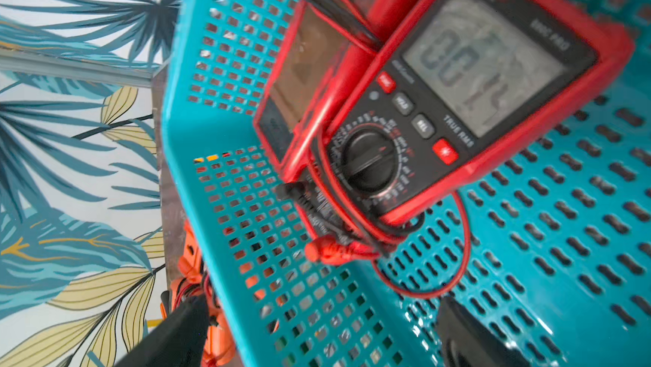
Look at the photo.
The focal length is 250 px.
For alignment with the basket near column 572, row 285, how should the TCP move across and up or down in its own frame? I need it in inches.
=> 5.2 in right and 1.0 in down
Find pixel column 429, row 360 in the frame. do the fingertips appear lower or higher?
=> higher
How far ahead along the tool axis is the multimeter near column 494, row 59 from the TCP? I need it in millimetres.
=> 56 mm
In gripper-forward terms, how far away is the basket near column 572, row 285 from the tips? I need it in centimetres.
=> 3.1 cm
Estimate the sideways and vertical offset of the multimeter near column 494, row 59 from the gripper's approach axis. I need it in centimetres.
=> 7.7 cm right and 7.7 cm up
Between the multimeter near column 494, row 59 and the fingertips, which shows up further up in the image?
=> the multimeter near column 494, row 59
